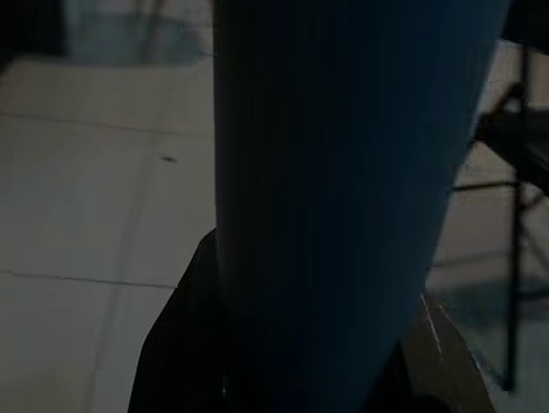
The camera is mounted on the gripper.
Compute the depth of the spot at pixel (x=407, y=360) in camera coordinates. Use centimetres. roughly 6.5 centimetres
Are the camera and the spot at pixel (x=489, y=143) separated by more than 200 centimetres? no
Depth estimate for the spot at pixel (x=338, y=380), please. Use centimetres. roughly 6.4 centimetres
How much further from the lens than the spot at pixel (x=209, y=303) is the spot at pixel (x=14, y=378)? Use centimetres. roughly 77.6 centimetres
